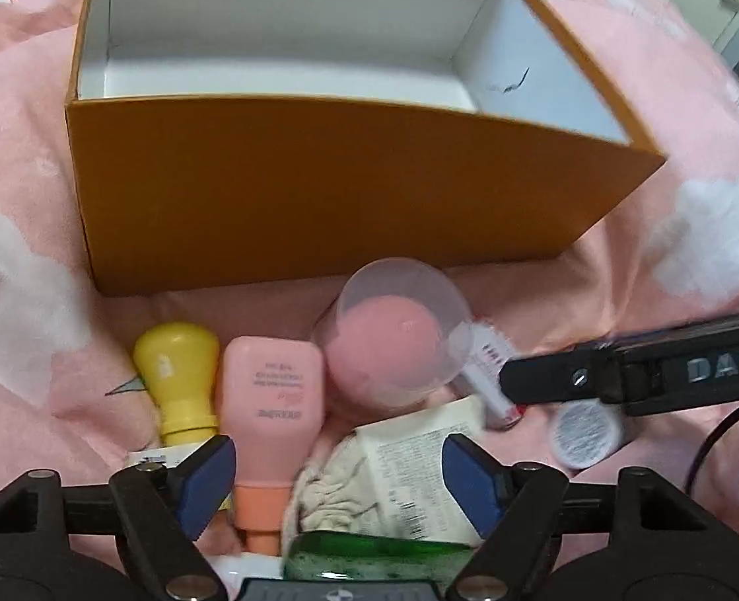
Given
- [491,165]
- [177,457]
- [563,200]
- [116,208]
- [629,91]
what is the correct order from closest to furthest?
[116,208] → [177,457] → [491,165] → [563,200] → [629,91]

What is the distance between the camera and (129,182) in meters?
0.151

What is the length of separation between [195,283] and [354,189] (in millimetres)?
88

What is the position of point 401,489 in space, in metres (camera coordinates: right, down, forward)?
(0.014, 0.080, 0.200)

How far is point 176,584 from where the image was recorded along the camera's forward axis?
0.186 ft

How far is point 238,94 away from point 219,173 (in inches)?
1.35

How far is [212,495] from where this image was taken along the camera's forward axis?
11.1 centimetres

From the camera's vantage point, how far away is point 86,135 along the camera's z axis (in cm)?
12.6

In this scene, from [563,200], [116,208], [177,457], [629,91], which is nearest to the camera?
[116,208]

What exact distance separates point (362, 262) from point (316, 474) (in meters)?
0.109

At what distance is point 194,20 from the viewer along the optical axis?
0.982 ft

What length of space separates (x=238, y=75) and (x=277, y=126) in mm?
196

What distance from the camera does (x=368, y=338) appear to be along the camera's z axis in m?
0.203

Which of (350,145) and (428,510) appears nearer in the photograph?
(350,145)

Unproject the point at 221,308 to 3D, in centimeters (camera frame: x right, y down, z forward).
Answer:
(-7.1, 0.3, 22.9)

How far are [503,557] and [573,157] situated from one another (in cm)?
19.9

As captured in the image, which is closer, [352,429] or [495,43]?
[352,429]

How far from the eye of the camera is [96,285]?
0.649 feet

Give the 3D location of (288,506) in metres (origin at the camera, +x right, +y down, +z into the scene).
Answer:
(-0.032, 0.084, 0.187)

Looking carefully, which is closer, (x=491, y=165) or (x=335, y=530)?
(x=335, y=530)

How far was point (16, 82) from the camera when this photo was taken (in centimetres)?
19.7

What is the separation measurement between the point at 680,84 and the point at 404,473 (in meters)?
0.371

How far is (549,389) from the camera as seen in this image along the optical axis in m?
0.171
